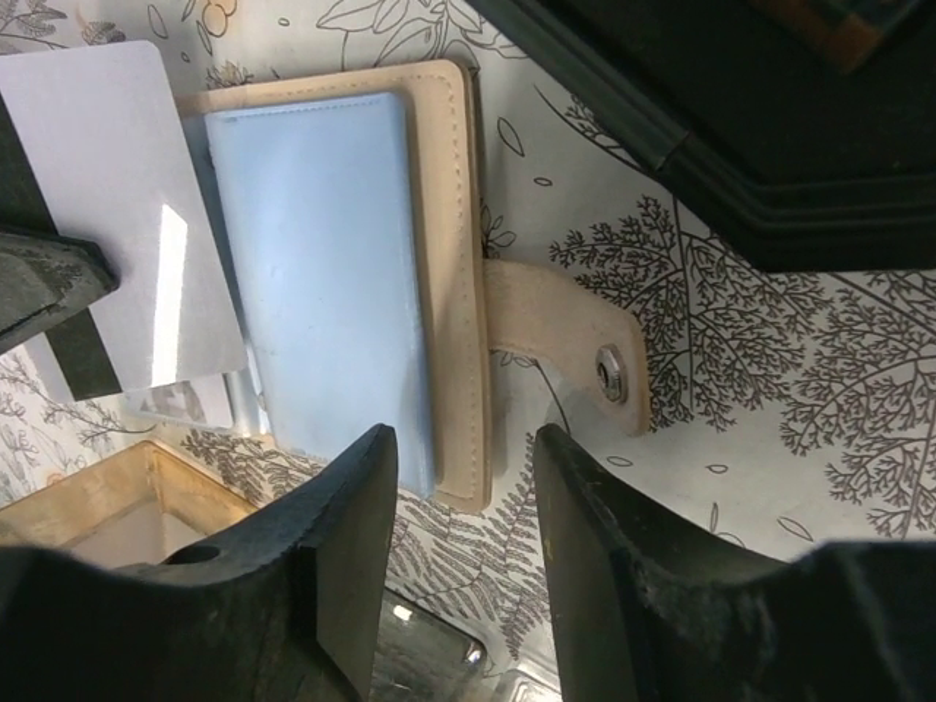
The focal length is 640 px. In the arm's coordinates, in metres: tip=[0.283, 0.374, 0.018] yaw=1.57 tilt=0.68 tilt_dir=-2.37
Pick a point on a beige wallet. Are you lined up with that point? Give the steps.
Beige wallet: pixel (502, 306)
Spot straight below the gripper: (470, 431)
Offset right in the image ~ 0.005 m
Offset up in the image ~ 0.030 m
Image right, in the arm's axes = (cos(yaw), sin(yaw)) = (cos(1.57), sin(1.57)) = (0.001, 1.000)
Image up, in the arm's axes = (-sin(yaw), cos(yaw)) = (-1.000, 0.001)
Move = offset right * image right + offset up * image up = 0.005 * (0.001, 1.000) + 0.030 * (-1.000, 0.001) = (-0.030, 0.005) m
Target = tip + move = (0.283, 0.374) + (-0.030, 0.005) = (0.253, 0.379) m
Length of the move = sqrt((-0.030)**2 + 0.005**2) = 0.030 m
Lined up (within 0.02 m)? 0.030 >= 0.02, so no
